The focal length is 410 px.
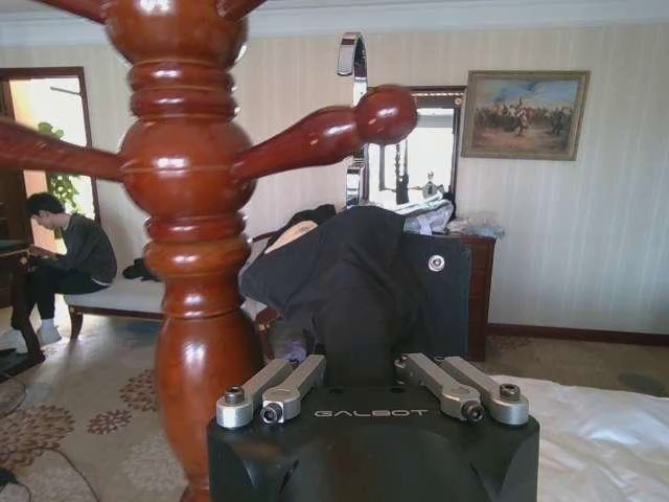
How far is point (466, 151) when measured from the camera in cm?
310.8

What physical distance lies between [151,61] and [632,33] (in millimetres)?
3604

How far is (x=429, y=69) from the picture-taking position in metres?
3.043

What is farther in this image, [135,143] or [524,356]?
[524,356]

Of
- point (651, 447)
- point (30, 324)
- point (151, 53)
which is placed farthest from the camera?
point (30, 324)

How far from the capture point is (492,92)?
9.815 ft

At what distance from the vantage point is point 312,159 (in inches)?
9.05

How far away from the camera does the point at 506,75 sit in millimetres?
2954

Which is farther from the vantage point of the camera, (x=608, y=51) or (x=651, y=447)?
(x=608, y=51)

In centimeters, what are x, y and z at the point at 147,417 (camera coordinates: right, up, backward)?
(-102.9, -87.9, -222.3)

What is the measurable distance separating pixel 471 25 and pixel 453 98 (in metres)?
0.520

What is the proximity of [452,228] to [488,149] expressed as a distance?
0.729 meters

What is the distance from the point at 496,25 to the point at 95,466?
3.587 m

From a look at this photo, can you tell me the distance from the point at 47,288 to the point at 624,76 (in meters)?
4.330

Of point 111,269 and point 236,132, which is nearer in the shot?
point 236,132

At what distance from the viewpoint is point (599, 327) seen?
128.17 inches

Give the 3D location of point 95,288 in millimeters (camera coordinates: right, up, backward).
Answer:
(-1825, -241, -3090)

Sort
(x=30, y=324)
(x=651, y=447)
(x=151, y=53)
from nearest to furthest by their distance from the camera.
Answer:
(x=151, y=53) < (x=651, y=447) < (x=30, y=324)

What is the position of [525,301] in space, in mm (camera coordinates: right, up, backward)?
(1517, -366, -3304)

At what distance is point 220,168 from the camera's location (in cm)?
25.5

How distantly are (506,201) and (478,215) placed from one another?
30.3cm

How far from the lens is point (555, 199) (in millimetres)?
3099

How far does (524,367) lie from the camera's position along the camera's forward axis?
2.862 m
